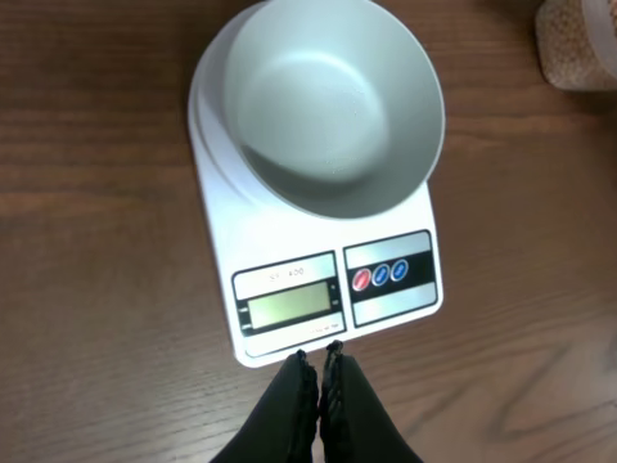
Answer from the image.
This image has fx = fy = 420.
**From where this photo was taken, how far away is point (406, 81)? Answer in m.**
Close to 0.239 m.

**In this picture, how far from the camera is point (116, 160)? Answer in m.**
The depth is 0.254 m.

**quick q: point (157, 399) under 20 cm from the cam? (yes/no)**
No.

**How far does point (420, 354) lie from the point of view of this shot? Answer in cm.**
Estimated at 30.8 cm.

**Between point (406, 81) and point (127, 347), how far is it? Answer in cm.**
The distance is about 22.6 cm.

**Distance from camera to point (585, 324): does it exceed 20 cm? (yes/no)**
Yes.

